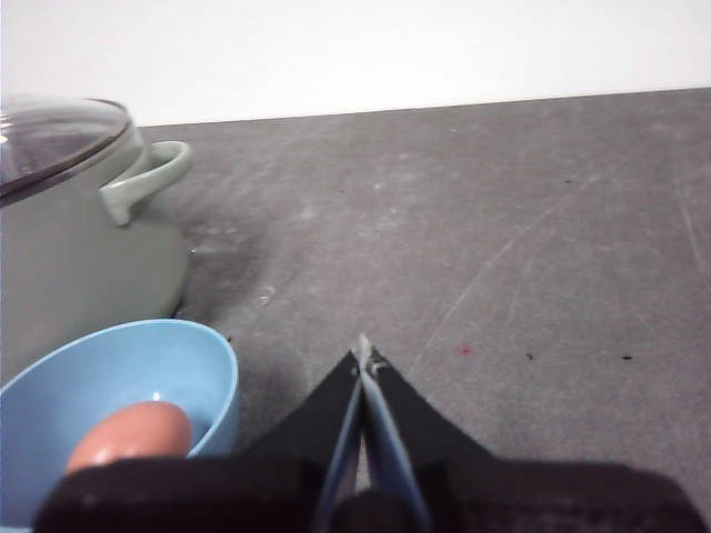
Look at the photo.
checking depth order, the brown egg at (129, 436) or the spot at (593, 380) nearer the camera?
The brown egg at (129, 436)

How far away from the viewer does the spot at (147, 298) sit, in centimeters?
Approximately 31.4 cm

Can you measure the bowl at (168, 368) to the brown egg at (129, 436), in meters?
Approximately 0.057 m

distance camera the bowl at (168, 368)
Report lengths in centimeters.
Approximately 28.1 cm

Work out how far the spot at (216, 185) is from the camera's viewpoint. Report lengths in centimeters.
Approximately 58.3 cm

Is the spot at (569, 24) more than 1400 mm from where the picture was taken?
No

